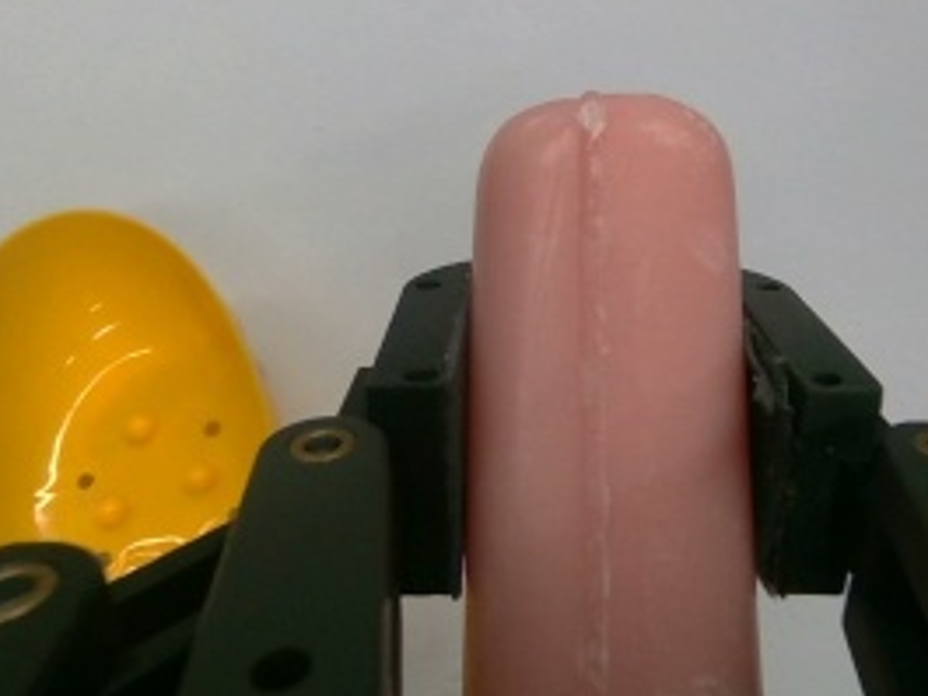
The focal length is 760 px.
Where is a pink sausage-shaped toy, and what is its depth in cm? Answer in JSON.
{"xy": [611, 634], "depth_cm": 7.3}
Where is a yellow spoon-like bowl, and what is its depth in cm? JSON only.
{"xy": [92, 421], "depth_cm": 18.7}
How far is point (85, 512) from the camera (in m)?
0.18
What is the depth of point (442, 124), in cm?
26.4
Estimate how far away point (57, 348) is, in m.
0.18
